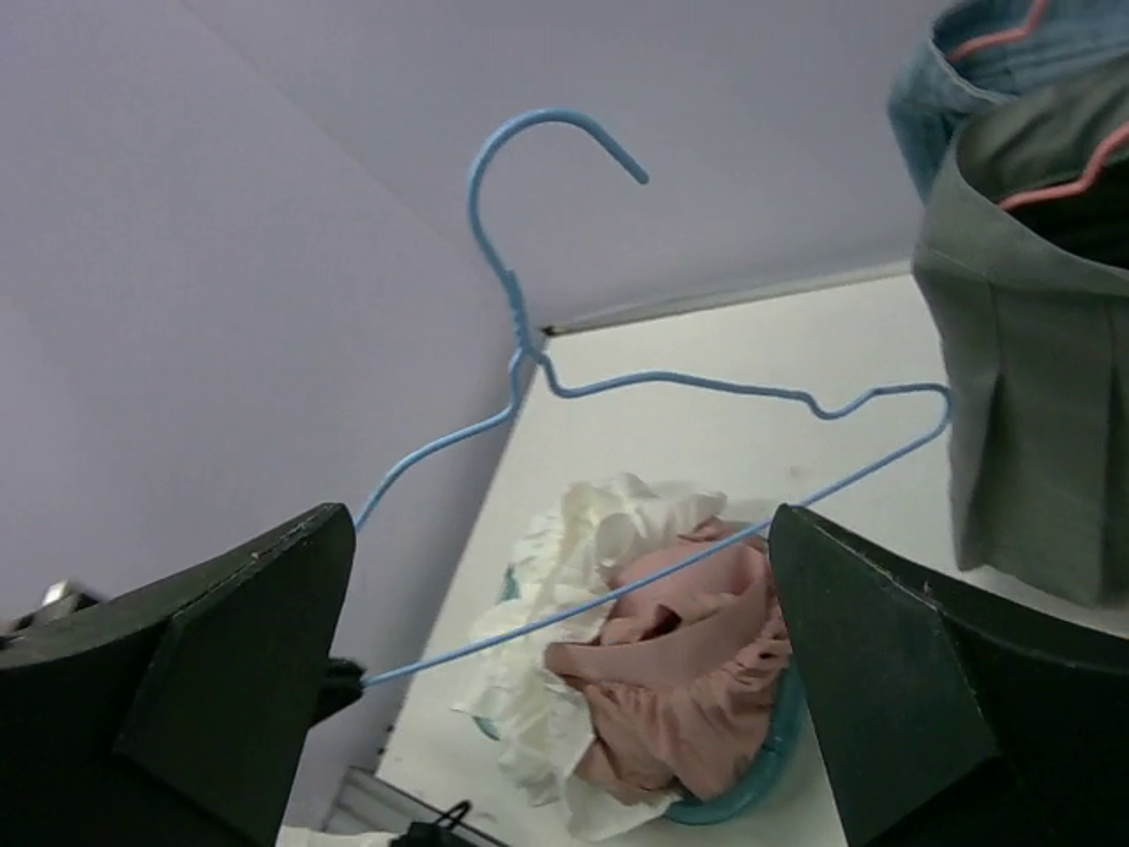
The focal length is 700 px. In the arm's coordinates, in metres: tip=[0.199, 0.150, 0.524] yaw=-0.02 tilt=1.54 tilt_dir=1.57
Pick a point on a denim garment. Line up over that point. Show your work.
Denim garment: at (1080, 34)
Going straight down, the gripper lands at: (1015, 818)
Error right in the image ≈ 0.192 m
Error up in the image ≈ 0.279 m
Image right, in the arm's axes = (cos(yaw), sin(yaw)) = (cos(-0.02), sin(-0.02)) = (1.000, -0.020)
Image up, in the arm's axes = (-sin(yaw), cos(yaw)) = (0.020, 1.000)
Move = error right × image right + error up × image up = 0.192 × (1.000, -0.020) + 0.279 × (0.020, 1.000) = (0.198, 0.275) m
Target = tip + move = (0.199, 0.150) + (0.198, 0.275) = (0.397, 0.425) m
Distance to move = √(0.198² + 0.275²) = 0.339 m
Lined up before moving (within 0.02 m)? 0.339 ≥ 0.02, so no
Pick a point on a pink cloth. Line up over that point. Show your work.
Pink cloth: at (676, 678)
Going straight down, the gripper lands at: (1015, 818)
Error right in the image ≈ -0.173 m
Error up in the image ≈ 0.093 m
Image right, in the arm's axes = (cos(yaw), sin(yaw)) = (cos(-0.02), sin(-0.02)) = (1.000, -0.020)
Image up, in the arm's axes = (-sin(yaw), cos(yaw)) = (0.020, 1.000)
Move = error right × image right + error up × image up = -0.173 × (1.000, -0.020) + 0.093 × (0.020, 1.000) = (-0.171, 0.096) m
Target = tip + move = (0.199, 0.150) + (-0.171, 0.096) = (0.028, 0.246) m
Distance to move = √((-0.171)² + 0.096²) = 0.196 m
Lined up before moving (within 0.02 m)? 0.196 ≥ 0.02, so no
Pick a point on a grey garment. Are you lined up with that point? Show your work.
Grey garment: at (1029, 309)
Going straight down, the gripper lands at: (1015, 818)
Error right in the image ≈ 0.121 m
Error up in the image ≈ 0.160 m
Image right, in the arm's axes = (cos(yaw), sin(yaw)) = (cos(-0.02), sin(-0.02)) = (1.000, -0.020)
Image up, in the arm's axes = (-sin(yaw), cos(yaw)) = (0.020, 1.000)
Move = error right × image right + error up × image up = 0.121 × (1.000, -0.020) + 0.160 × (0.020, 1.000) = (0.124, 0.158) m
Target = tip + move = (0.199, 0.150) + (0.124, 0.158) = (0.323, 0.308) m
Distance to move = √(0.124² + 0.158²) = 0.201 m
Lined up (within 0.02 m)? 0.201 ≥ 0.02, so no
